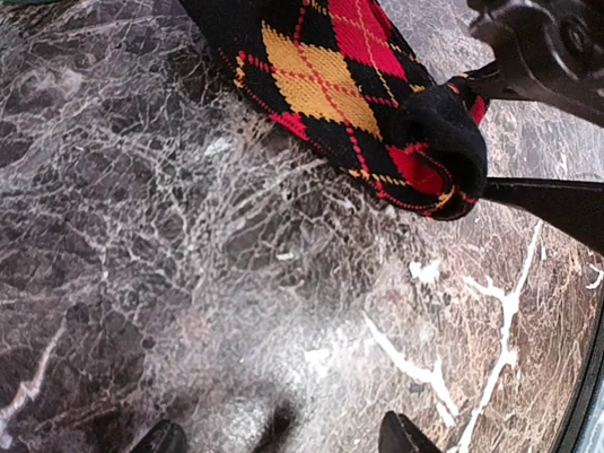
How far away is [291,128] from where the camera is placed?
12.4 cm

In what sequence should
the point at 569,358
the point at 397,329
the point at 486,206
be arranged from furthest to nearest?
the point at 569,358, the point at 486,206, the point at 397,329

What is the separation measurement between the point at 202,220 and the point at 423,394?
0.11m

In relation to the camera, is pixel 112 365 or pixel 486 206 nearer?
pixel 112 365

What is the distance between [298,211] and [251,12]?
0.07 metres

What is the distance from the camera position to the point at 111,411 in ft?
0.28

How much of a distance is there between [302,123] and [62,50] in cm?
8.3

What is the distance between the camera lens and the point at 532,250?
0.668ft

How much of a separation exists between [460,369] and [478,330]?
2.2cm

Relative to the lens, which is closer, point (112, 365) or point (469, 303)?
point (112, 365)

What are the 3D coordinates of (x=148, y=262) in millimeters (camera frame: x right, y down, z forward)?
(-42, 10, 101)

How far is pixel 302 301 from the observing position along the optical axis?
0.12m

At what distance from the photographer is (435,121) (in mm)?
111

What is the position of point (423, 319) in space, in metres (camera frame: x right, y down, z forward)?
(0.049, 0.037, 0.147)

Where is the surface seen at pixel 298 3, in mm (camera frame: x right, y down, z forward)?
(0, -81, 125)

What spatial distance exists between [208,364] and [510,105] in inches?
9.54

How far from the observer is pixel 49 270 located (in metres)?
0.09

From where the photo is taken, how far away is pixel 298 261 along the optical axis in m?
0.12

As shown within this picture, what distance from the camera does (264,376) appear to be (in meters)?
0.11

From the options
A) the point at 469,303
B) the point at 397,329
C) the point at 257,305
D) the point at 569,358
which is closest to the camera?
the point at 257,305

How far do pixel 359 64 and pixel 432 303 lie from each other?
100 millimetres

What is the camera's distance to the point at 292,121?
124 mm

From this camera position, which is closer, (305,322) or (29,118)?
(29,118)
